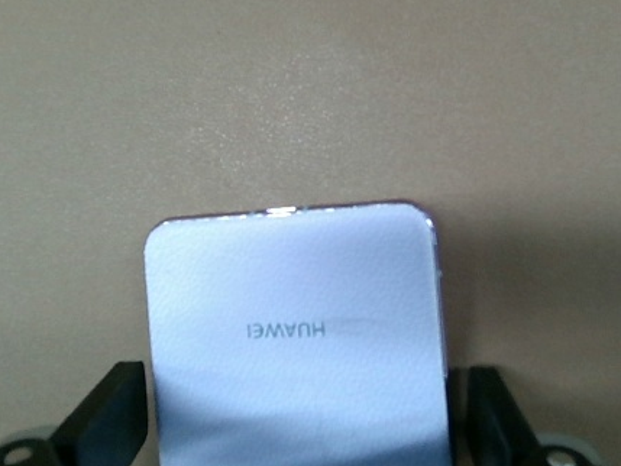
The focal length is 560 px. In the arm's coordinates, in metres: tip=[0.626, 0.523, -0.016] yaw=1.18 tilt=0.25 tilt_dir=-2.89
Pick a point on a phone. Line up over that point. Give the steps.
Phone: pixel (301, 366)
Going straight down, the gripper lands at: (311, 381)
Error right in the picture ≈ 0.005 m
Error up in the picture ≈ 0.013 m
Picture right, in the arm's axes = (cos(yaw), sin(yaw)) = (cos(1.18), sin(1.18)) = (0.381, 0.925)
Picture up, in the arm's axes = (-sin(yaw), cos(yaw)) = (-0.925, 0.381)
Move = error right × picture right + error up × picture up = 0.005 × (0.381, 0.925) + 0.013 × (-0.925, 0.381) = (-0.010, 0.010) m
New position = tip + move = (0.626, 0.523) + (-0.010, 0.010) = (0.616, 0.533) m
Length of the move = √((-0.010)² + 0.010²) = 0.014 m
Lined up before the move (within 0.02 m)? 0.014 < 0.02, so yes
